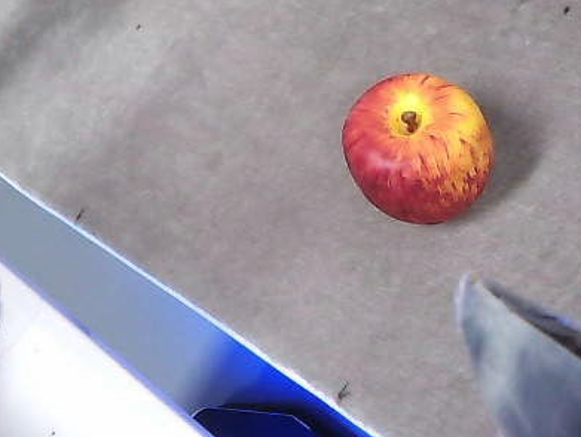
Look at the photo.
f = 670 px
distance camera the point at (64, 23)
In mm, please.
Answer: 541 millimeters
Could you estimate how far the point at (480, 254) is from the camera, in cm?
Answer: 35.3 centimeters
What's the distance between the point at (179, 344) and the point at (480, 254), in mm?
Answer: 989 millimeters
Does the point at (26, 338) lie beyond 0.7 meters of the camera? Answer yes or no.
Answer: No
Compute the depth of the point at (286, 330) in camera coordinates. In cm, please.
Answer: 37.3 centimeters
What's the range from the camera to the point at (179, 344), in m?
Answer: 1.268 meters
